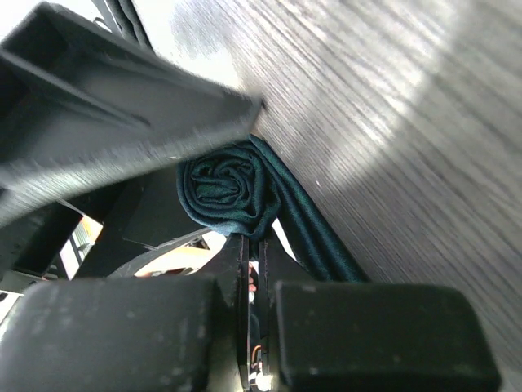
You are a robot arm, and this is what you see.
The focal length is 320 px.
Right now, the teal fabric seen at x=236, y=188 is 1.1 inches from the gripper tips.
